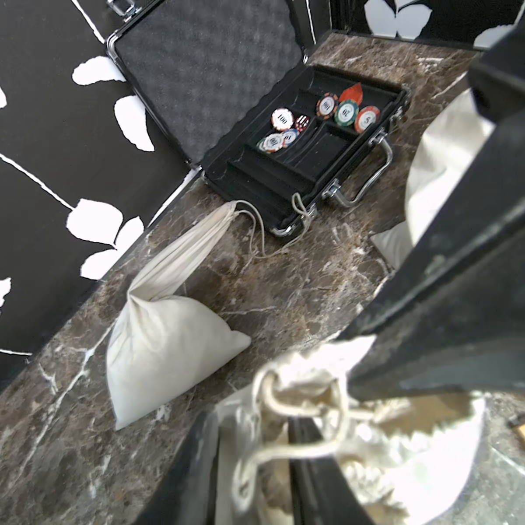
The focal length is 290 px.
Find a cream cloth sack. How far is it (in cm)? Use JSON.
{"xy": [173, 341], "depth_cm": 30.9}
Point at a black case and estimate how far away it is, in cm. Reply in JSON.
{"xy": [211, 61], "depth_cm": 46.0}
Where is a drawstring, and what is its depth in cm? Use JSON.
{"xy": [298, 204], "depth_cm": 40.5}
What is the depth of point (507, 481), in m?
0.252
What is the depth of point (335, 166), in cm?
41.8
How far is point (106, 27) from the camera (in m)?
0.393
